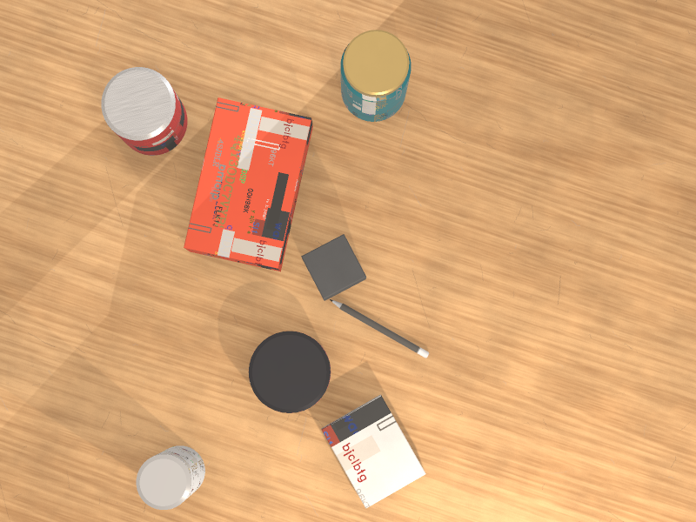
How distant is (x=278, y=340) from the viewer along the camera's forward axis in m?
1.404

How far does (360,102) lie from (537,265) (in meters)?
0.265

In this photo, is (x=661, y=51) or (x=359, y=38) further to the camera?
(x=661, y=51)

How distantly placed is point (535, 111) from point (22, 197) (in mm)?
558

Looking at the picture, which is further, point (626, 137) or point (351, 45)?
point (626, 137)

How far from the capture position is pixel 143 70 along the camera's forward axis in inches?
53.06

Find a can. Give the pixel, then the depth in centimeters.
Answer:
(289, 371), 140.2 centimeters

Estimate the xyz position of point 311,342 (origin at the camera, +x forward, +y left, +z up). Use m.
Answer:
(1.404, 0.037, -0.084)

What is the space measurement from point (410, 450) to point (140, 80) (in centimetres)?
46.6

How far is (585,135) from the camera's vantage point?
1.454m

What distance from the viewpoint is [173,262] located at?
1.445m

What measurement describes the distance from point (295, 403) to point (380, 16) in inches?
16.76

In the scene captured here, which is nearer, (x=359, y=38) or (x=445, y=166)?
(x=359, y=38)

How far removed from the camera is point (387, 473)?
4.600ft

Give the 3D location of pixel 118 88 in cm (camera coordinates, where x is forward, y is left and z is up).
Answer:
(134.7, 22.8, 17.2)

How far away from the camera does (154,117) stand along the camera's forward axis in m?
1.344

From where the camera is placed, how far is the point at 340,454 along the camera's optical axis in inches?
55.25

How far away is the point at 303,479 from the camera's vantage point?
142.9cm
